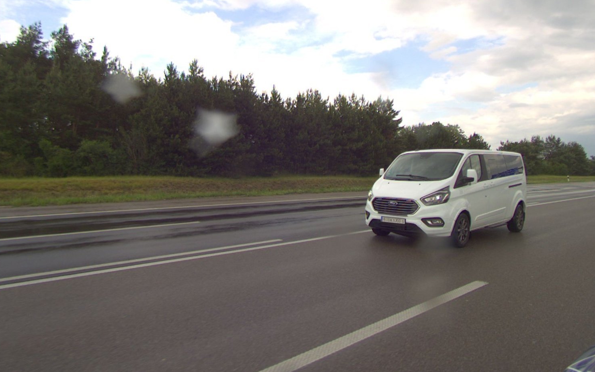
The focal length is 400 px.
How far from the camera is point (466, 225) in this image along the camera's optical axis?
8450 millimetres

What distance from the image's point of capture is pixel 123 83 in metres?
28.5

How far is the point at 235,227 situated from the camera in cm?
969

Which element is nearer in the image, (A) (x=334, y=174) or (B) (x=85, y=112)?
(B) (x=85, y=112)

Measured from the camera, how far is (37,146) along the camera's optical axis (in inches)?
977

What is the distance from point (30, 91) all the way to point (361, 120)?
30.5m

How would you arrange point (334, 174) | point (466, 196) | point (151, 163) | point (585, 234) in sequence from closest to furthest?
point (466, 196) < point (585, 234) < point (151, 163) < point (334, 174)

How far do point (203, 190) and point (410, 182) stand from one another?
1744 cm

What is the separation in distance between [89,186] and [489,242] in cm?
1873

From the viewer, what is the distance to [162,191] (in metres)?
22.2

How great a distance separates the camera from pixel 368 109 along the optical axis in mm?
46478

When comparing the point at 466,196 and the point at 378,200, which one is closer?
the point at 466,196

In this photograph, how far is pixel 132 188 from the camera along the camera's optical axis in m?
21.6

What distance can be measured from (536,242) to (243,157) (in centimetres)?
2218

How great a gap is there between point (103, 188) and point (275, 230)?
14.8 meters

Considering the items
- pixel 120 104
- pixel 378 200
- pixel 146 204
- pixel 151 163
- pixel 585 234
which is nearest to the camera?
pixel 378 200

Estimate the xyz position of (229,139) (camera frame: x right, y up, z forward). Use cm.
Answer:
(-487, 320, 2803)

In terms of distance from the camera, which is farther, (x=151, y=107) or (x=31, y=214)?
(x=151, y=107)

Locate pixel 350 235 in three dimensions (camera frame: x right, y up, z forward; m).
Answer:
(1.18, -1.06, 9.23)

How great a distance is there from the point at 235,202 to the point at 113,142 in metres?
13.6

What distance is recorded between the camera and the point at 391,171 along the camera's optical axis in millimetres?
9884

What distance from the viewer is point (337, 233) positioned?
9550 mm

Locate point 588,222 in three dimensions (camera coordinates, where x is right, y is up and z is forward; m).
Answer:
(8.26, -0.99, 12.28)
